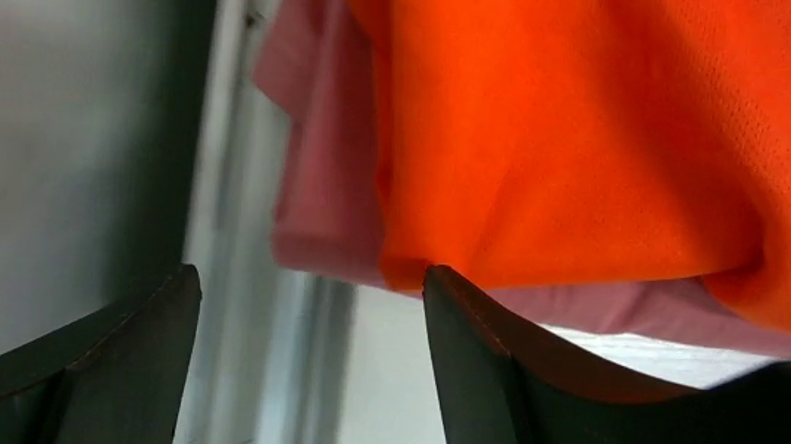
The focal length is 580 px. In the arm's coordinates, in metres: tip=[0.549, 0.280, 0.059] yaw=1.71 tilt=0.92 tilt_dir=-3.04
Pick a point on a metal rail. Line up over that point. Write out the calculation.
Metal rail: at (240, 149)
Going straight down, the gripper lands at: (309, 271)
Error right in the picture ≈ -0.029 m
Error up in the picture ≈ 0.047 m
Picture right, in the arm's axes = (cos(yaw), sin(yaw)) = (cos(1.71), sin(1.71)) = (-0.139, 0.990)
Picture up, in the arm's axes = (-sin(yaw), cos(yaw)) = (-0.990, -0.139)
Move = error right × picture right + error up × picture up = -0.029 × (-0.139, 0.990) + 0.047 × (-0.990, -0.139) = (-0.042, -0.035) m
Goal = tip + move = (0.549, 0.280) + (-0.042, -0.035) = (0.507, 0.245) m
Length of the move = √((-0.042)² + (-0.035)²) = 0.055 m
Lined up before moving (within 0.02 m)? 0.055 ≥ 0.02, so no
